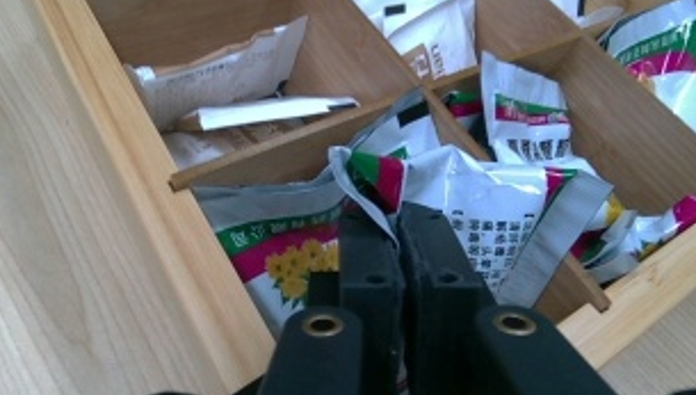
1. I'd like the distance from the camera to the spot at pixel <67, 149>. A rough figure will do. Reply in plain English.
About 8 inches.
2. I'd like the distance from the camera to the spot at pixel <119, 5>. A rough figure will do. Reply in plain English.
Maybe 6 inches.
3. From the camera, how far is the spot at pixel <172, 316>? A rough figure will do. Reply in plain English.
I'd estimate 7 inches.
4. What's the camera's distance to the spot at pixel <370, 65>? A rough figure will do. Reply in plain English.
The spot at pixel <370, 65> sits about 6 inches away.
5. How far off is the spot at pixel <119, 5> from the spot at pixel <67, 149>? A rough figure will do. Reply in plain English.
About 3 inches apart.
